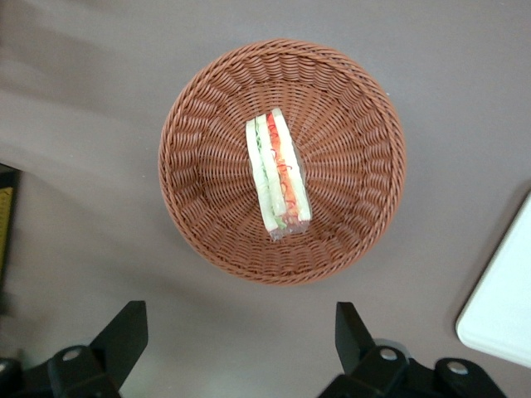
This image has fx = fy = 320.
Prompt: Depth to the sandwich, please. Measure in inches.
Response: Approximately 13.3 inches.

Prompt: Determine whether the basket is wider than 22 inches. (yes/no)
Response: No.

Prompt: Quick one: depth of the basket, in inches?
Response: Approximately 16.9 inches.

